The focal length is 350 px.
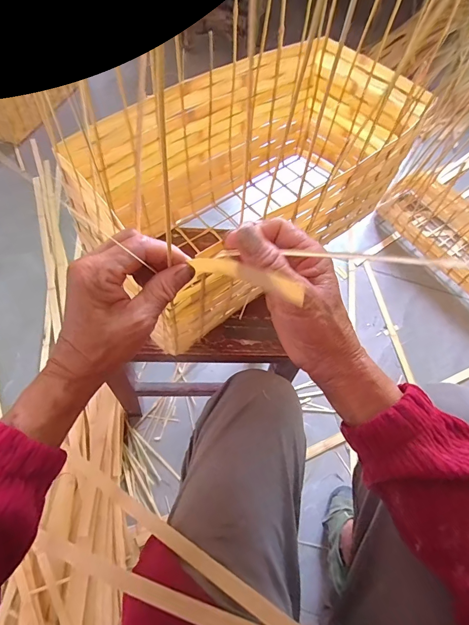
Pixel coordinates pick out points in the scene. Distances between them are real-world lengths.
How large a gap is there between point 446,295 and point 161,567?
0.983 meters

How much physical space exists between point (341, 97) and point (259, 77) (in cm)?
13.1

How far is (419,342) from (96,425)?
2.590 ft

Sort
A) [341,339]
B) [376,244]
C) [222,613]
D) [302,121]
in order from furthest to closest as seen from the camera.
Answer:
[376,244], [302,121], [222,613], [341,339]

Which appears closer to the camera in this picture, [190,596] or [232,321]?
[190,596]

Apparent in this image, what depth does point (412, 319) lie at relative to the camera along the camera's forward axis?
91.1cm

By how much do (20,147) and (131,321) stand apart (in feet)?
3.986

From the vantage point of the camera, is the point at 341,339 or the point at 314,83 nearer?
the point at 341,339

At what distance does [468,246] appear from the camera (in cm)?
105.9

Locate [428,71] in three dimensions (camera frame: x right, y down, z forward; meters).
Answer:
(0.835, -1.037, 1.522)

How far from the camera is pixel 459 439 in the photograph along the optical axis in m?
0.248

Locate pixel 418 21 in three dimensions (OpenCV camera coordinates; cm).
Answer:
(77.7, -123.1, 149.9)

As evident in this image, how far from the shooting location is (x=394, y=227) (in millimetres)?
1050

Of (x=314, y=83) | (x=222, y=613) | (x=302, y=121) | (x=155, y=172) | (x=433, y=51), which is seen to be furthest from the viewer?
(x=433, y=51)

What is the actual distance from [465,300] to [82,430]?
1003 mm

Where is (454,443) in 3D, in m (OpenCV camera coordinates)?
(0.151, 0.090, 0.244)

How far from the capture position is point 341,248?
103.4 cm

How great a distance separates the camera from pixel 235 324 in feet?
1.572

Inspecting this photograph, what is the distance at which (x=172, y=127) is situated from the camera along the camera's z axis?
0.444 metres

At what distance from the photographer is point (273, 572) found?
1.096 feet

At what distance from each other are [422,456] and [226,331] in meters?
0.287

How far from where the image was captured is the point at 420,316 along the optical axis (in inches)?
35.78
